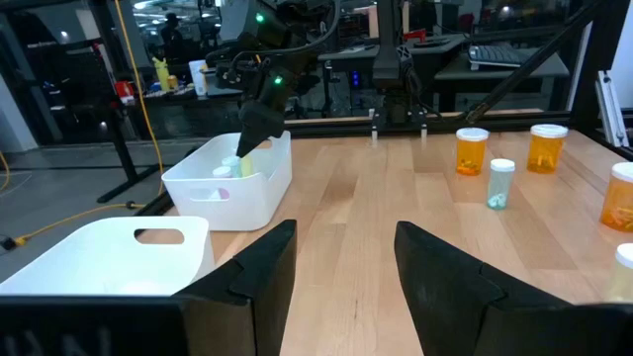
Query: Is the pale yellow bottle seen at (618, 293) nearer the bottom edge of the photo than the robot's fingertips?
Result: Yes.
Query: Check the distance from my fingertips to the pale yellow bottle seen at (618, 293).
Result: The pale yellow bottle seen at (618, 293) is located 30.4 cm from the end effector's fingertips.
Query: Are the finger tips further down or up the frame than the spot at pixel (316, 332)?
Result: In the frame, the finger tips appear further up.
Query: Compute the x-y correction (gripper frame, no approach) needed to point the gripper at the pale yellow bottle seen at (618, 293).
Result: The alignment correction needed for the pale yellow bottle seen at (618, 293) in the gripper's own frame is 24.5 cm to the right and 12.7 cm down.
